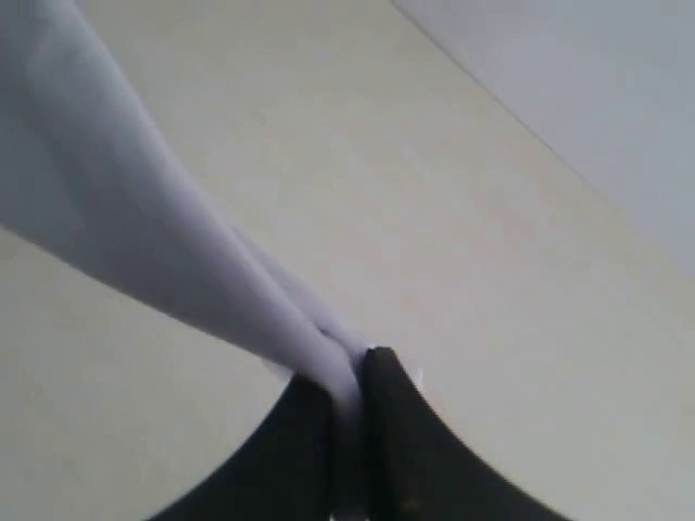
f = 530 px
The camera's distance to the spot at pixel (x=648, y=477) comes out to 46 cm.
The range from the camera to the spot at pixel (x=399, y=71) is 55 cm.
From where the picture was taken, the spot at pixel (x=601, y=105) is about 47 cm away.
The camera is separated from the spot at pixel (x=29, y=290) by 39 cm.
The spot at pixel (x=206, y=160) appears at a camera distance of 46 cm.
